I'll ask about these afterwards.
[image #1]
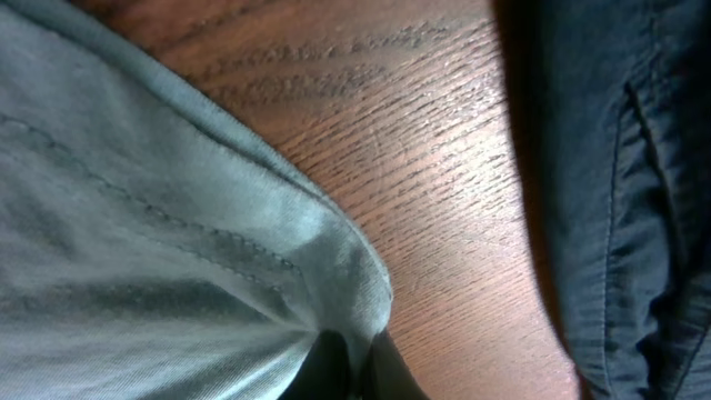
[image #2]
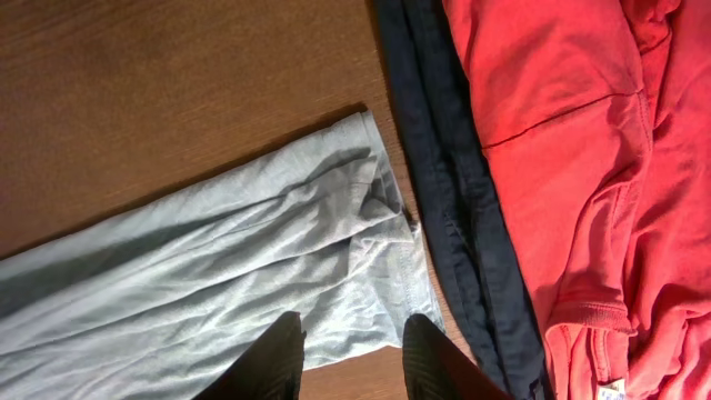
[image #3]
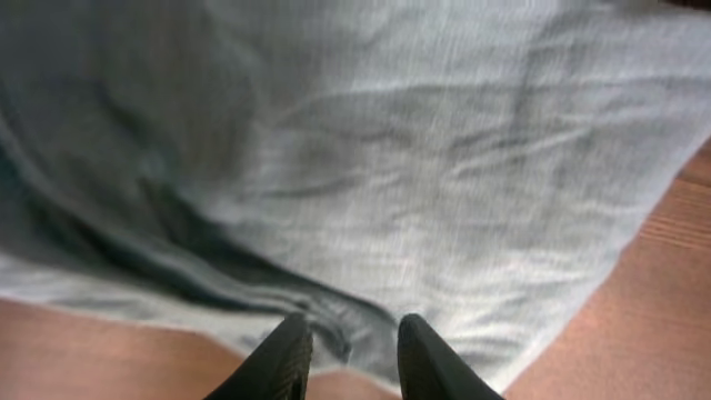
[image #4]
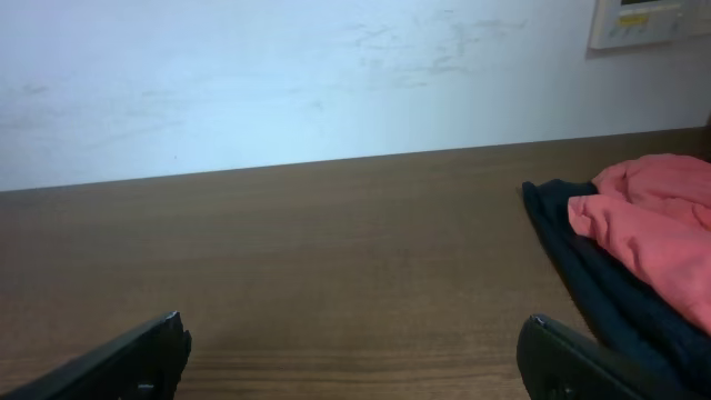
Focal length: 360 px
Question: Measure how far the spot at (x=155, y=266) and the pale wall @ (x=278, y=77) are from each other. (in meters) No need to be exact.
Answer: ~0.32 m.

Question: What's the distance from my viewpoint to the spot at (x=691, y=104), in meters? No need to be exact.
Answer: ~0.57 m.

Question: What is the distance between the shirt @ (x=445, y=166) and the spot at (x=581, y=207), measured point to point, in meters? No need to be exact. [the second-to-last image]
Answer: ~0.06 m.

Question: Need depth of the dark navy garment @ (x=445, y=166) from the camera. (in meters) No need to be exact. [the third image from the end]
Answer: ~0.25 m.

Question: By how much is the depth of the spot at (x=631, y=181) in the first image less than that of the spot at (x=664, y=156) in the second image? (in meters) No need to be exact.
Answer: 0.15 m.

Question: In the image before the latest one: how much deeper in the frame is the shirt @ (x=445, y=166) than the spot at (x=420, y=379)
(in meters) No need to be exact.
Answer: ~0.07 m.

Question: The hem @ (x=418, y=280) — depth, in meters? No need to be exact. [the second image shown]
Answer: ~0.28 m.

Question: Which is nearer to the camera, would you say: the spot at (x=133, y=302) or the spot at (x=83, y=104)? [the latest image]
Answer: The spot at (x=133, y=302).

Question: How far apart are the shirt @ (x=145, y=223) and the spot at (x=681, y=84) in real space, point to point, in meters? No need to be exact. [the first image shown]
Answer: ~0.10 m.

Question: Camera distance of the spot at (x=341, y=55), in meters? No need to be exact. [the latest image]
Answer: ~0.54 m.

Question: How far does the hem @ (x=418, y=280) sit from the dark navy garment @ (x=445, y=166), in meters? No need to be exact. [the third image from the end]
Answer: ~0.09 m.

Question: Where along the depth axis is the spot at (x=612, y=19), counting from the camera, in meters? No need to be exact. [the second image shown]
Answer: ~0.20 m.

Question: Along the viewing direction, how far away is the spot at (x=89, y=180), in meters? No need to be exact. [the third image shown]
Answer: ~0.14 m.

